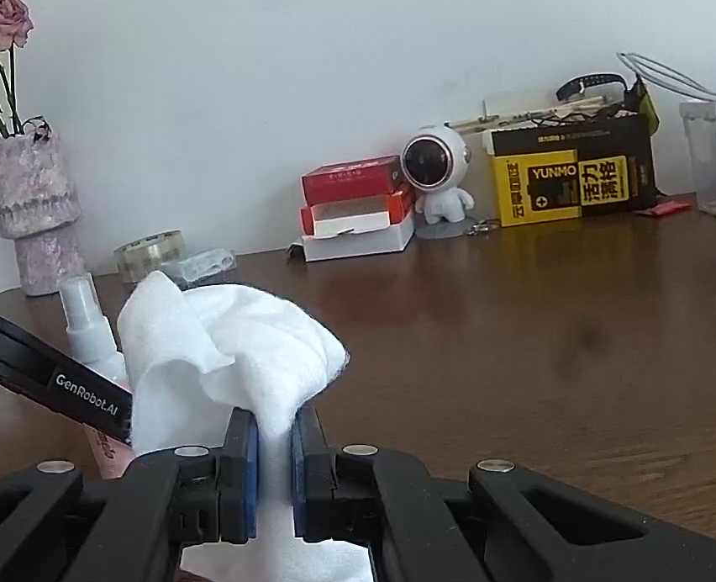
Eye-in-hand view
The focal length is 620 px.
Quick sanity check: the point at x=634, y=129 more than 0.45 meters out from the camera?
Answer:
Yes.
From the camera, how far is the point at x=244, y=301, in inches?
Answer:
It's 5.8 inches away.
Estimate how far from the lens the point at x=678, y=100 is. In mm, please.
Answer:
Roughly 658 millimeters from the viewpoint.
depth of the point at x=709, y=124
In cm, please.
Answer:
Somewhere near 57.2 centimeters.
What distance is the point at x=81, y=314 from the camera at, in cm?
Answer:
Estimated at 27.2 centimeters.
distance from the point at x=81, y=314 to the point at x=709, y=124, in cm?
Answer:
My estimate is 61.7 centimeters.
